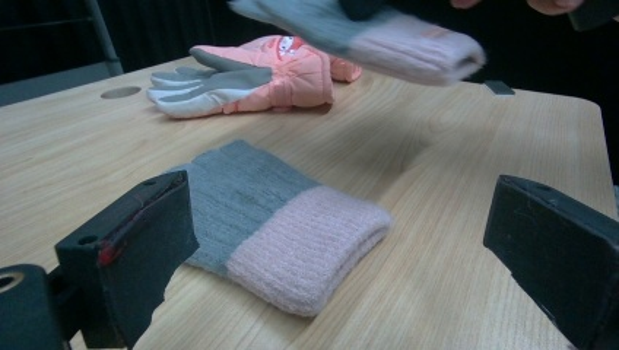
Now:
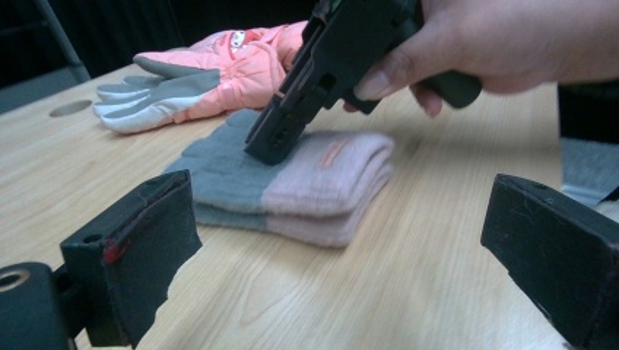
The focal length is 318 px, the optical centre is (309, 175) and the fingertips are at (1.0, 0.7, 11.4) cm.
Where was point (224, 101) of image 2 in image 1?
[273, 97]
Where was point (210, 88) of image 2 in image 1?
[262, 83]
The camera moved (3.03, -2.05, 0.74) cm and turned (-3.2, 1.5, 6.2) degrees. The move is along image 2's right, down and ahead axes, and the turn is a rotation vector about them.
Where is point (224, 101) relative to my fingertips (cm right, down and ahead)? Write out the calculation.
Same point in image 1: (273, 97)
Lens distortion: small
With the camera's turn undone = (273, 97) rotated by (3.2, -1.5, -6.2) degrees = (255, 83)
Disparity in x = 255 - 224 = 31 px
Pixels from centre = 255 - 309 = -54 px
Depth = (focal length · move right - pixels from centre · move ahead) / disparity = (318 · 3.03 - (-54) · 0.74) / 31 = (963.54 - (-39.96)) / 31 = 1003.5 / 31 = 32.4 cm
Right of the camera = (x - centre x) · depth / focal length = (224 - 309) · 32.4 / 318 = -8.7 cm
Down from the camera = (y - centre y) · depth / focal length = (101 - 175) · 32.4 / 318 = -7.5 cm
Offset = (right, down, depth) - fingertips = (-8.7, -7.5, 32.4) - (1.0, 0.7, 11.4) = (-9.7, -8.2, 21.0) cm
Would the fingertips close on that exact spot? no
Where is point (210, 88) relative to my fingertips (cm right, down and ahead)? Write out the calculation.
Same point in image 1: (262, 83)
Lens distortion: small
With the camera's turn undone = (262, 83) rotated by (3.2, -1.5, -6.2) degrees = (242, 69)
Disparity in x = 242 - 210 = 32 px
Pixels from centre = 242 - 309 = -67 px
Depth = (focal length · move right - pixels from centre · move ahead) / disparity = (318 · 3.03 - (-67) · 0.74) / 32 = (963.54 - (-49.58)) / 32 = 1013.12 / 32 = 31.7 cm
Right of the camera = (x - centre x) · depth / focal length = (210 - 309) · 31.7 / 318 = -9.9 cm
Down from the camera = (y - centre y) · depth / focal length = (88 - 175) · 31.7 / 318 = -8.7 cm
Offset = (right, down, depth) - fingertips = (-9.9, -8.7, 31.7) - (1.0, 0.7, 11.4) = (-10.9, -9.4, 20.3) cm
Would the fingertips close on that exact spot? no
